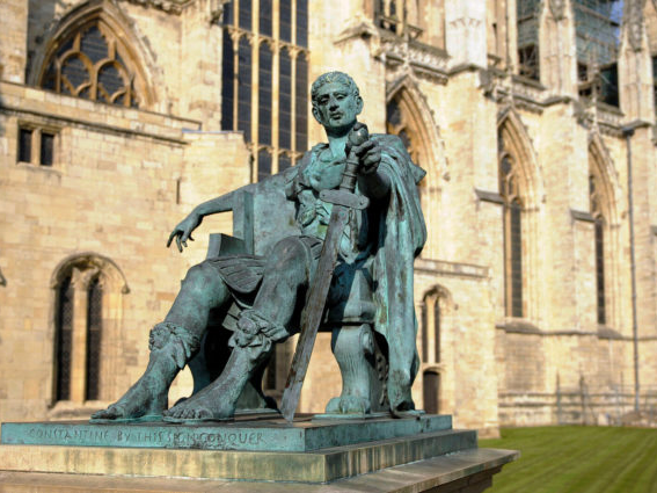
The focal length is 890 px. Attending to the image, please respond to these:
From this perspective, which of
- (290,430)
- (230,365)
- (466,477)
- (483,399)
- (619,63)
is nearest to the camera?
(290,430)

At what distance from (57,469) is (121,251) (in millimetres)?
13005

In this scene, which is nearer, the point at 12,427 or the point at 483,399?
the point at 12,427

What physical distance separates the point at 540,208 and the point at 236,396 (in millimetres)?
34111

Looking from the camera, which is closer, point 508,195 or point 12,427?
point 12,427

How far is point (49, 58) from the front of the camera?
22.1 m

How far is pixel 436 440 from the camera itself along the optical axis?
4.24 meters

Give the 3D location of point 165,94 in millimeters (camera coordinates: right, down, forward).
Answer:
(-4335, -4028, 23547)

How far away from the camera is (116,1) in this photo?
2321 cm

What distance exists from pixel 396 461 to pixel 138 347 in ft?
41.9

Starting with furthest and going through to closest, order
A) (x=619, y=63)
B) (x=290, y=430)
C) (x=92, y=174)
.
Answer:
(x=619, y=63) → (x=92, y=174) → (x=290, y=430)

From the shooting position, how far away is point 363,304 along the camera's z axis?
4.21 meters

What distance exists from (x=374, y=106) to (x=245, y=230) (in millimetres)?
24750

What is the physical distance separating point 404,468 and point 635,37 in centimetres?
4204

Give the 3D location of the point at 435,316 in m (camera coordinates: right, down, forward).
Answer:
(3.04, 1.98, 25.42)

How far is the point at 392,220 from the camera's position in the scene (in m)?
4.39

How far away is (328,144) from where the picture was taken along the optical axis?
4.57 m

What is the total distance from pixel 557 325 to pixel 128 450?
1328 inches

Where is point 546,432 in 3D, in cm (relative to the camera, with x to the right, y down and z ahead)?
(725, 618, 2980)

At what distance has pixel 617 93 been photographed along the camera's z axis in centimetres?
4629

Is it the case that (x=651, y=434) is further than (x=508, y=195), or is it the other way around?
(x=508, y=195)

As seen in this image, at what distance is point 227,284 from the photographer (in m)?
4.02

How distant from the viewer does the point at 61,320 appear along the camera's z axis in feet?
50.6
